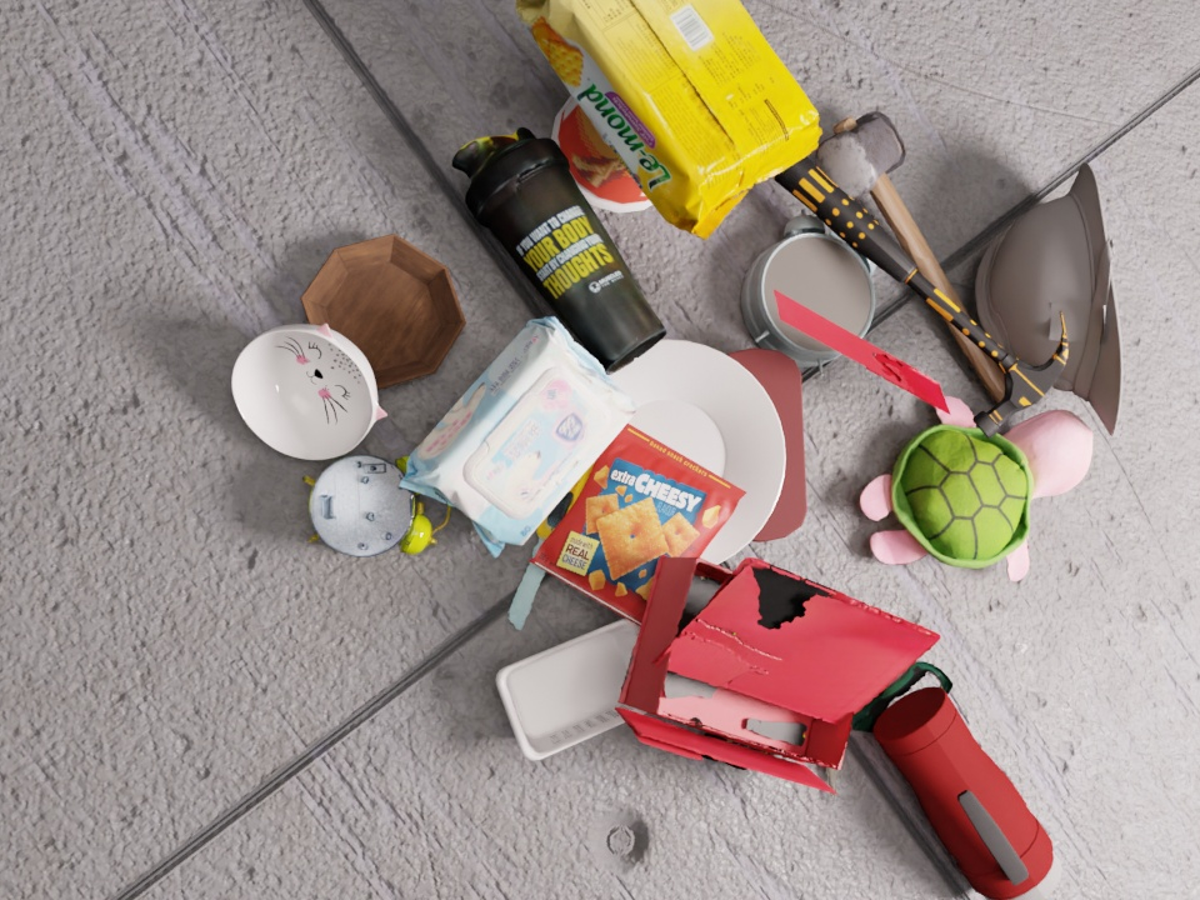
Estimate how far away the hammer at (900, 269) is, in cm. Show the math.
Edges: (812, 154), (1022, 410)
Physical size across the line of sight: about 29.9 cm
Size in pixels = sqrt((1022 - 812)^2 + (410 - 154)^2) = 331 px
Focal length: about 1150 px
Depth = focal length * physical size / size in pixels = 1150 * 29.9 / 331 = 103.9 cm
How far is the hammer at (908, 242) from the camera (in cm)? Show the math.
Edges: (842, 120), (1002, 398)
Physical size across the line of sight: about 31.0 cm
Size in pixels = sqrt((1002 - 842)^2 + (398 - 120)^2) = 321 px
Depth = focal length * physical size / size in pixels = 1150 * 31.0 / 321 = 111.1 cm
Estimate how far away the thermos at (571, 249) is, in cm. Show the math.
Edges: (487, 136), (623, 366)
Physical size across the line of sight: about 22.9 cm
Size in pixels = sqrt((623 - 487)^2 + (366 - 136)^2) = 267 px
Depth = focal length * physical size / size in pixels = 1150 * 22.9 / 267 = 98.6 cm
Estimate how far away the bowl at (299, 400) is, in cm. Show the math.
Edges: (230, 391), (378, 391)
Physical size across the line of sight: about 11.9 cm
Size in pixels = 378 - 230 = 148 px
Depth = focal length * physical size / size in pixels = 1150 * 11.9 / 148 = 92.5 cm
